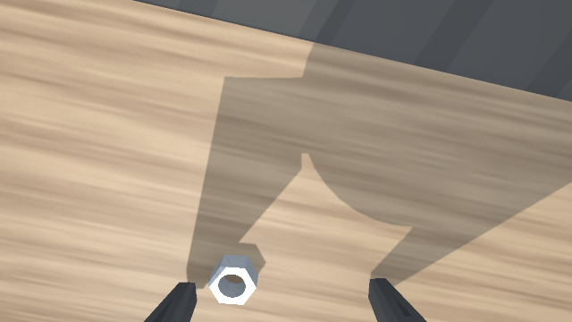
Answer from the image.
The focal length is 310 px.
Is the target, the nut, left or right of where the fingers are?
left
How far apart are the jaw tips and point column 137, row 50 in cm? Don't use digits.
ten centimetres
Would lining up on point column 160, row 224 mean heading right?
no
Give the depth of the nut relative to the camera. I need it in cm. Don't use digits.
twelve centimetres
How much should the claw move across and up or down to aim at point column 200, row 66 in cm? Don't use digits.
left three centimetres and up eight centimetres
